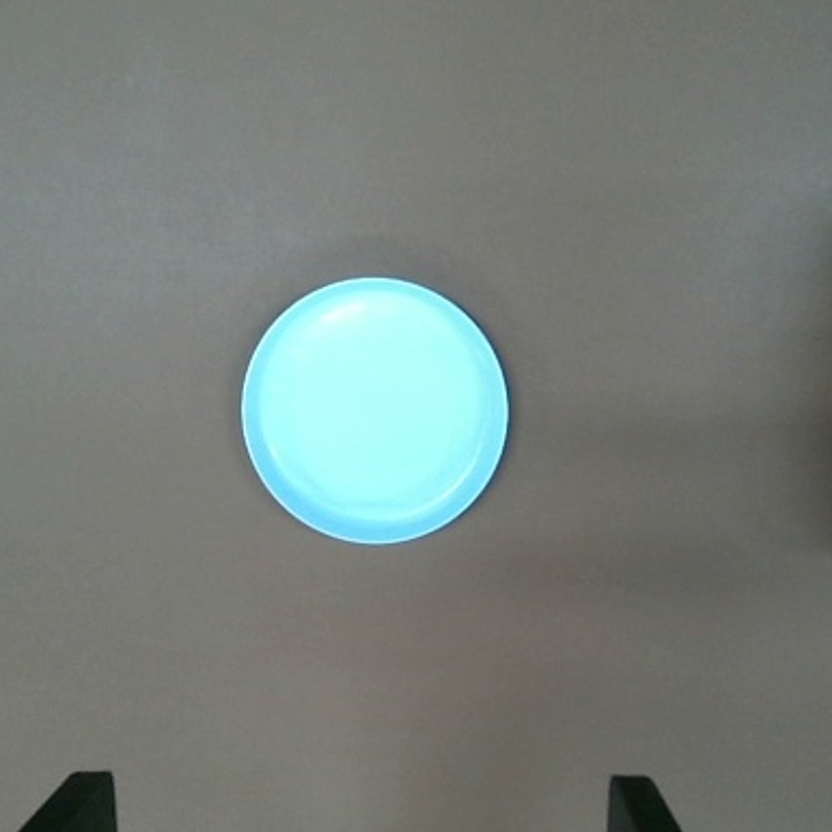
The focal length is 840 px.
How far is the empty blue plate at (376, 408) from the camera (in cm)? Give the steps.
Physical size ≈ 18.7 cm
Edge pixels: (242, 411), (509, 411)
Apparent size = 509 − 242 = 267 px
Distance from the camera = focal length × physical size / apparent size = 840 × 18.7 / 267 = 58.8 cm
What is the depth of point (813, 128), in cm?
55.0
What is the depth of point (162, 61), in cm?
55.3
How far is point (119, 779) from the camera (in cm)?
67.0
